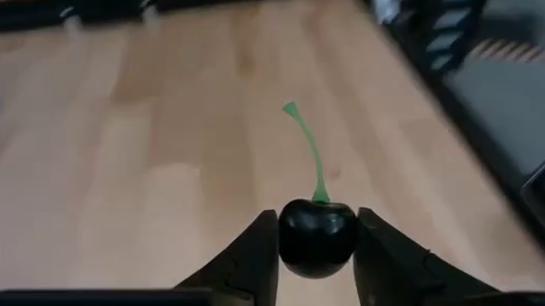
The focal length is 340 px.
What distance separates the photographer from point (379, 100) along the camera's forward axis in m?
0.343

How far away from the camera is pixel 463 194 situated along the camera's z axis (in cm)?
25.8

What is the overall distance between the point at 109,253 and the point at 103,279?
2.0 cm

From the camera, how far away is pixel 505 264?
217 millimetres

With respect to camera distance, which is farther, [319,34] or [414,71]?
[319,34]

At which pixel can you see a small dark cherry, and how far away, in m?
(315, 242), 0.092 m

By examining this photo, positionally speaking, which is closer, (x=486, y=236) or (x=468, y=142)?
(x=486, y=236)

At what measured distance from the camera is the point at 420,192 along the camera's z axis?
0.860 feet

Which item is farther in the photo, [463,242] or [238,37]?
[238,37]

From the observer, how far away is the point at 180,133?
0.329 meters

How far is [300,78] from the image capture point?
379mm

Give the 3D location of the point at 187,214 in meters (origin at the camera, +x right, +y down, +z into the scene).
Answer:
(-0.067, 0.049, 0.265)

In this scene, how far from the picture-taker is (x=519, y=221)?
238mm

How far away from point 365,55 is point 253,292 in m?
0.389

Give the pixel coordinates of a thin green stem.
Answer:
(320,188)

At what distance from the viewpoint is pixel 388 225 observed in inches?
3.52

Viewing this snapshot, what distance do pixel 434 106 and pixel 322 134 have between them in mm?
121

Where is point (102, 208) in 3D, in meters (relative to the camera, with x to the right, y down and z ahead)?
(-0.138, 0.045, 0.275)

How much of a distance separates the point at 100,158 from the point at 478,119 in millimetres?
356
